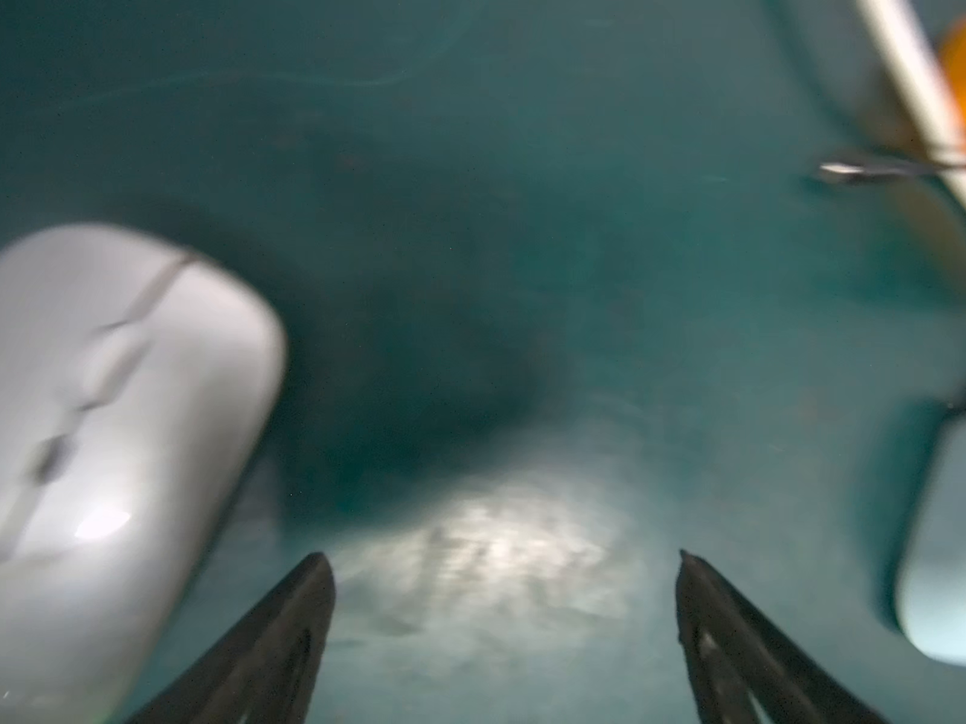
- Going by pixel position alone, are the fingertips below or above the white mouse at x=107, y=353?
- below
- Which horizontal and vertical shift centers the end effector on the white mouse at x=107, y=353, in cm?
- 7.6 centimeters left, then 5.3 centimeters up
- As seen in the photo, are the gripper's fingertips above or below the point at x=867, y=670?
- above
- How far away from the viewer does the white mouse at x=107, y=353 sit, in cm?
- 7.7 centimeters
